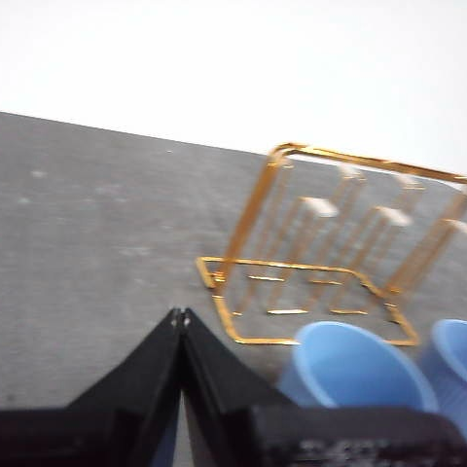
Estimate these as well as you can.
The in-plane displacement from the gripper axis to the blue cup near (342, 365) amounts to 11.1 centimetres right and 11.9 centimetres down.
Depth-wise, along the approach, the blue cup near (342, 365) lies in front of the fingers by 13.8 centimetres.
